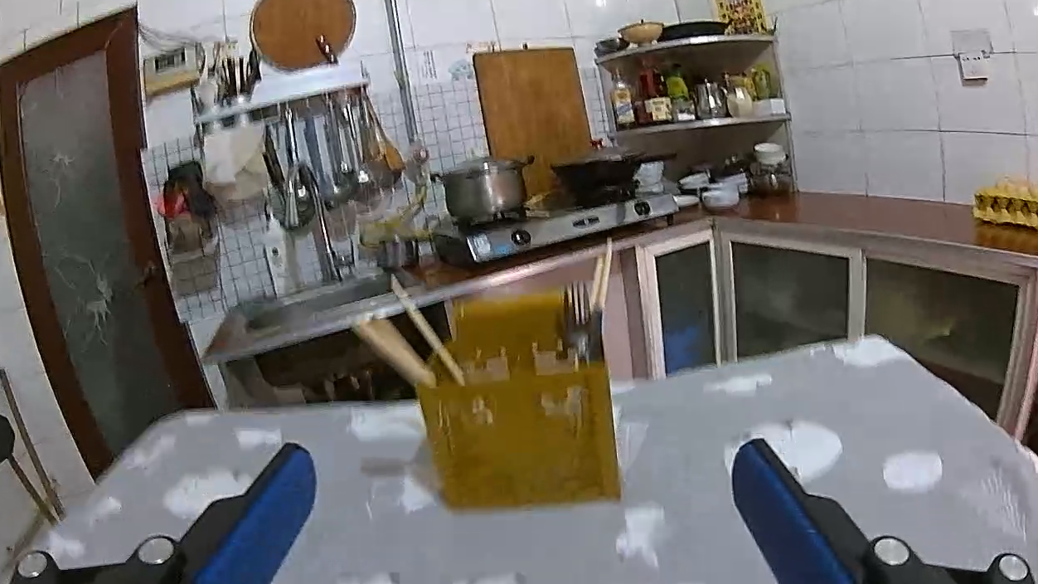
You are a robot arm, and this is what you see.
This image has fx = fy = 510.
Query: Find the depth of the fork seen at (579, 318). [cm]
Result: Roughly 43.3cm.
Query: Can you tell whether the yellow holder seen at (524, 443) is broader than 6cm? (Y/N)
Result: Y
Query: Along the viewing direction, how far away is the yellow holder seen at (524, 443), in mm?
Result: Estimated at 395mm.
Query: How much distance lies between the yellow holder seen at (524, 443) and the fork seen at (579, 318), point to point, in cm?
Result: About 11.5cm, straight-line.
